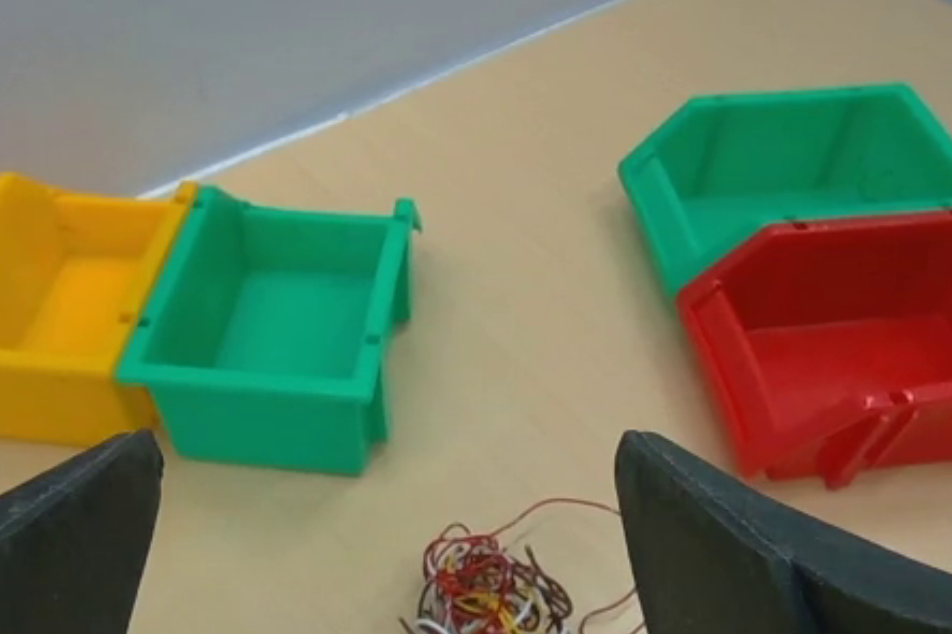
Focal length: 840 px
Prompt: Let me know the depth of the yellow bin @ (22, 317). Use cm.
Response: It's roughly 49.1 centimetres from the lens.

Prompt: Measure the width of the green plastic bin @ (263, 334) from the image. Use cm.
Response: Around 12.0 centimetres across.

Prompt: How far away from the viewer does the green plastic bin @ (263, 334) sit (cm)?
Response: Estimated at 49.9 centimetres.

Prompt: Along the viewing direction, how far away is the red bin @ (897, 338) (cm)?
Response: The camera is 48.7 centimetres from the red bin @ (897, 338).

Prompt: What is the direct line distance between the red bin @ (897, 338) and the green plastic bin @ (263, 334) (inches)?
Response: I'd say 14.6 inches.

